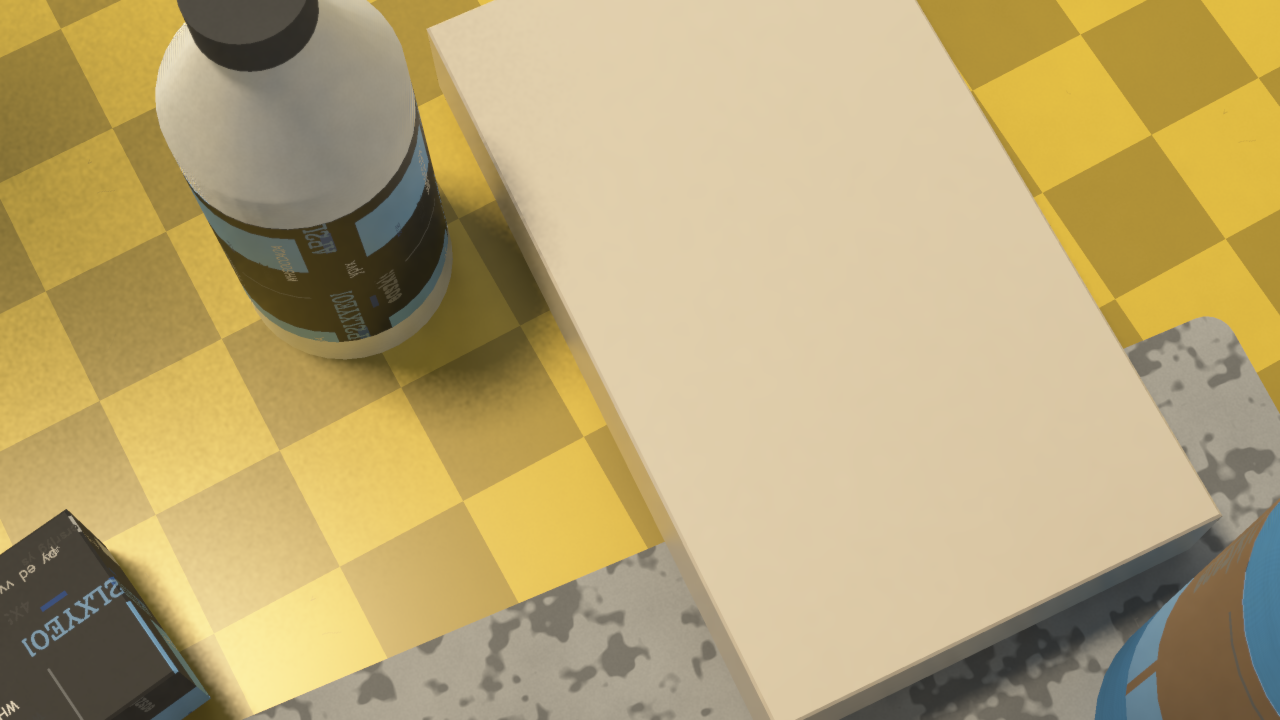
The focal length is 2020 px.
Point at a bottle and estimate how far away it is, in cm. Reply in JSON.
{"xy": [309, 167], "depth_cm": 48.2}
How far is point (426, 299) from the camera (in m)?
0.585
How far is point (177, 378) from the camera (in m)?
0.593
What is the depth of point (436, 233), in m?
0.567
